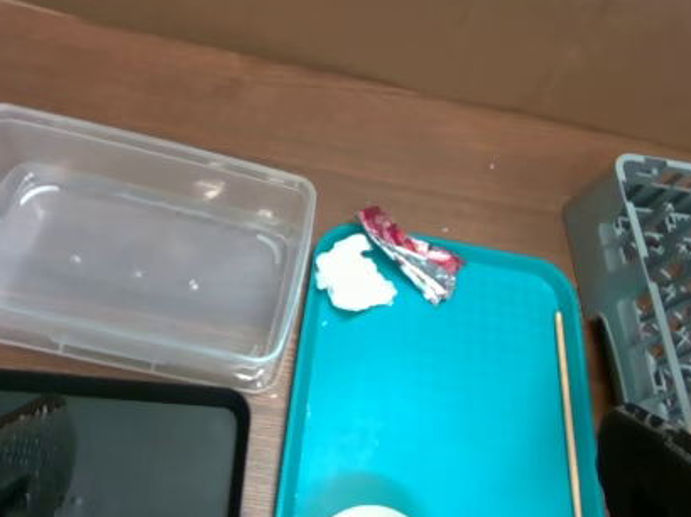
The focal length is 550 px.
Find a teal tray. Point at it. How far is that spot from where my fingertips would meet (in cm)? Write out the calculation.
Where the fingertips would meet: pixel (334, 425), depth ≈ 9.5 cm
Teal tray: pixel (426, 435), depth ≈ 52.7 cm
Ahead = object depth - fingertip depth = 52.7 - 9.5 = 43.2 cm
Right of the fingertips ≈ 8.5 cm
Down from the fingertips ≈ 16.2 cm
Total distance = √(ahead² + right² + down²) = √(43.2² + 8.5² + 16.2²) = 46.9 cm
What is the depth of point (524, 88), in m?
0.73
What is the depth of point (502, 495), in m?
0.51
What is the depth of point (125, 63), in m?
0.68
